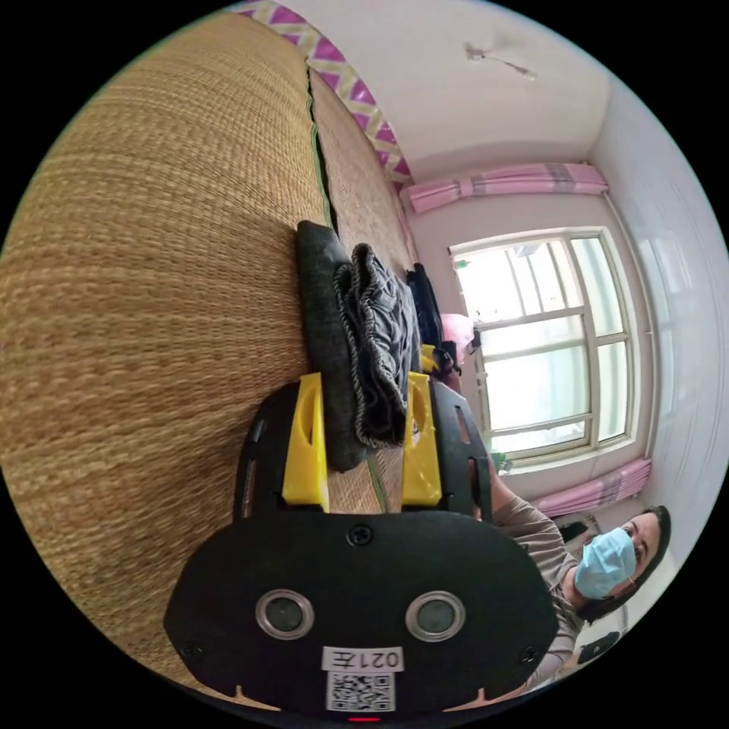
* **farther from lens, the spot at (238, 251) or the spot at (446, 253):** The spot at (446, 253).
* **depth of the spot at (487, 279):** 147 cm.
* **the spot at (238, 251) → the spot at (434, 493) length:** 17 cm.
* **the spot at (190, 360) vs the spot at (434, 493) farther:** The spot at (190, 360).
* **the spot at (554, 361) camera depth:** 134 cm.
